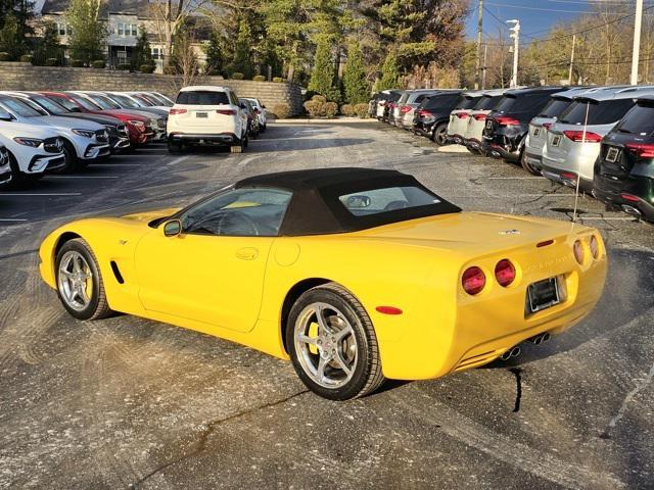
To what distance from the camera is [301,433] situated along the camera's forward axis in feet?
12.4

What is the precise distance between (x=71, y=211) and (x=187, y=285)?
23.0 feet

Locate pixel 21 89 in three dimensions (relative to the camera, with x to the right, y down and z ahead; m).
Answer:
(-19.23, -9.82, 46.03)

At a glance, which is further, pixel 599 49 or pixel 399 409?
pixel 599 49

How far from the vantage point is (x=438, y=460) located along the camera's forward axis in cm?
348

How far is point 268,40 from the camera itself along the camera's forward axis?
190 feet

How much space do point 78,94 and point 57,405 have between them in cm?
2005

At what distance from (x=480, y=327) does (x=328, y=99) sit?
5405cm

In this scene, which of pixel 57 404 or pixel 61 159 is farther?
pixel 61 159

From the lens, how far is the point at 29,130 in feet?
44.6

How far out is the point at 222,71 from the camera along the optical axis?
175 feet

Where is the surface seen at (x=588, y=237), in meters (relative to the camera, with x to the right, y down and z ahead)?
(1.60, -0.05, 4.47)

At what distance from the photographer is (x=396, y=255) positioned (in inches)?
152

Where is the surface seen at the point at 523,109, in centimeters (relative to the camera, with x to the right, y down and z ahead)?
(422, -290, 1565)

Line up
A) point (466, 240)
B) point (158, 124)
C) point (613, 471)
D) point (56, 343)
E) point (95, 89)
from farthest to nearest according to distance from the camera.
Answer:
point (95, 89)
point (158, 124)
point (56, 343)
point (466, 240)
point (613, 471)

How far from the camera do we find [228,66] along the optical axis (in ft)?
174

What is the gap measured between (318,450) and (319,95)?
5349cm

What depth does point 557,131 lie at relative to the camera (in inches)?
432

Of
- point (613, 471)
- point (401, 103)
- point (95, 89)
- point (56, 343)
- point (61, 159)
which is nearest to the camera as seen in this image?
point (613, 471)

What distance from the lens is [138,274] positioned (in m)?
5.19

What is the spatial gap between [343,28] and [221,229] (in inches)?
2302

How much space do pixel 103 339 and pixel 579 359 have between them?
3.32 meters

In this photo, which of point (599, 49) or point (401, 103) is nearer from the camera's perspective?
point (401, 103)
